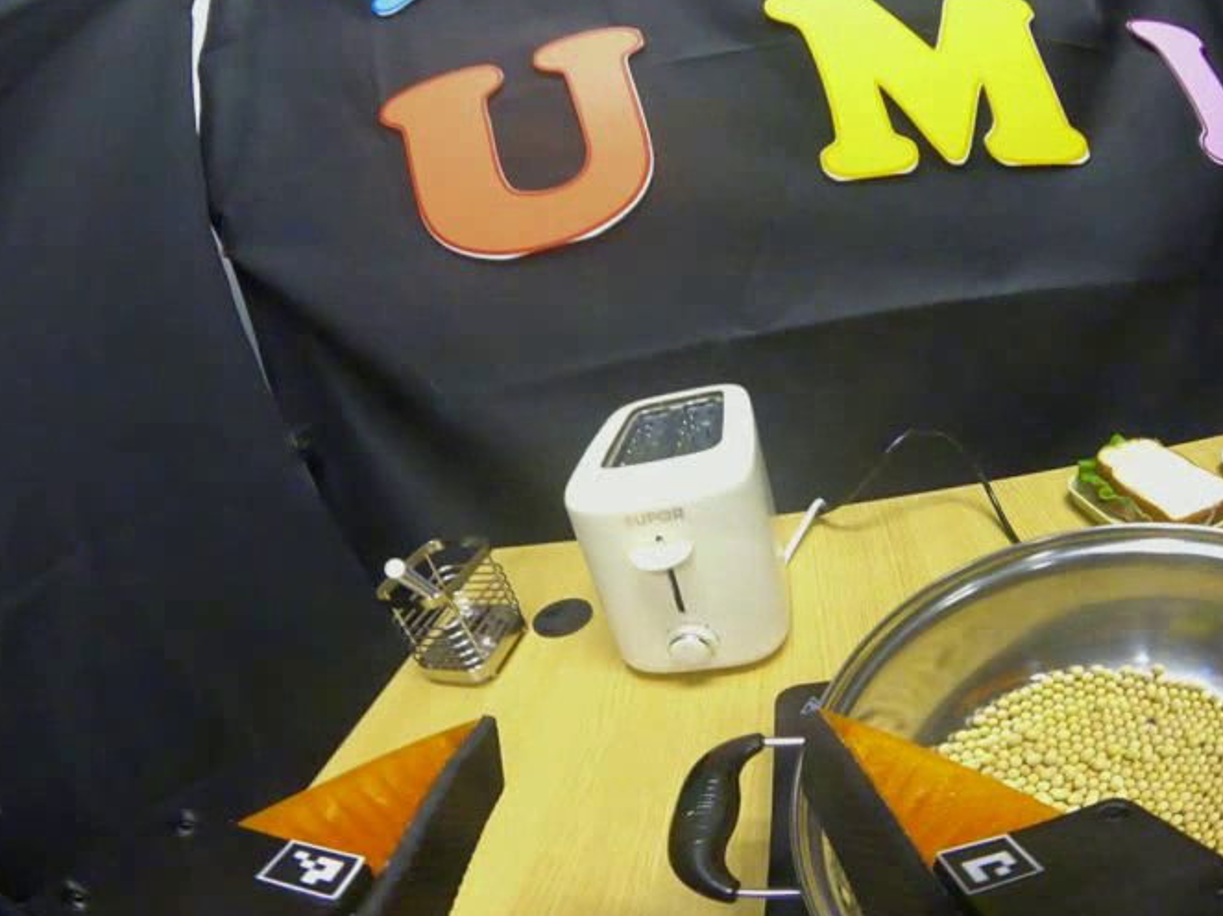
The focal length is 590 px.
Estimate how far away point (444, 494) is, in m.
0.68
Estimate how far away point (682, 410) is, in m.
0.47
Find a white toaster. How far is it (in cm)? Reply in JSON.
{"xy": [677, 532], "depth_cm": 33.1}
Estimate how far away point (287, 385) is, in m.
0.61
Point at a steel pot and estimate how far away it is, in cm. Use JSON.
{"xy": [1148, 617], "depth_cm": 21.9}
